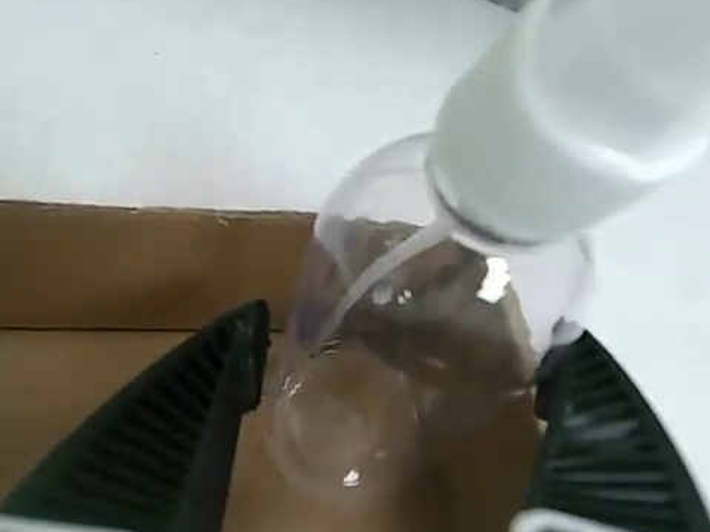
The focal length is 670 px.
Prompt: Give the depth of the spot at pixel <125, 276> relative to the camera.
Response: The depth is 16.6 cm.

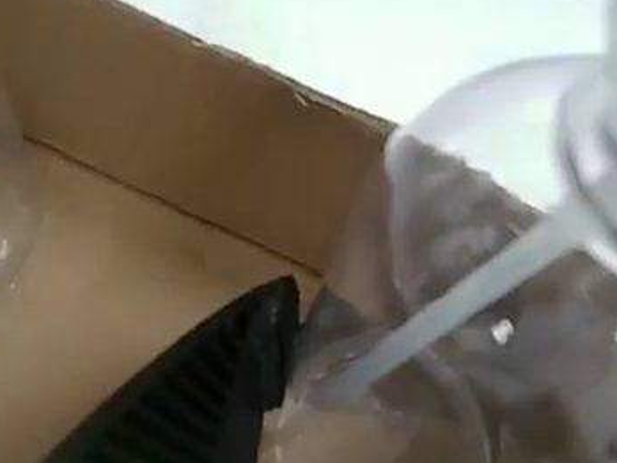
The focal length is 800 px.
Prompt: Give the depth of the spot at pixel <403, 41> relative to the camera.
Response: The depth is 19.2 cm.

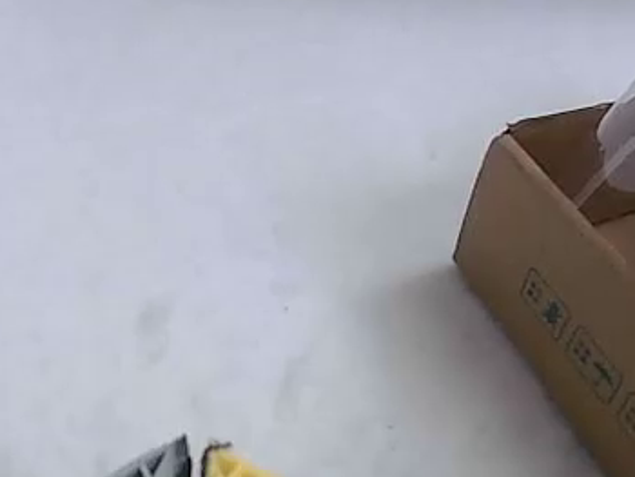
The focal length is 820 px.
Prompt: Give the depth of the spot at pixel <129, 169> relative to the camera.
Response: The depth is 28.1 cm.

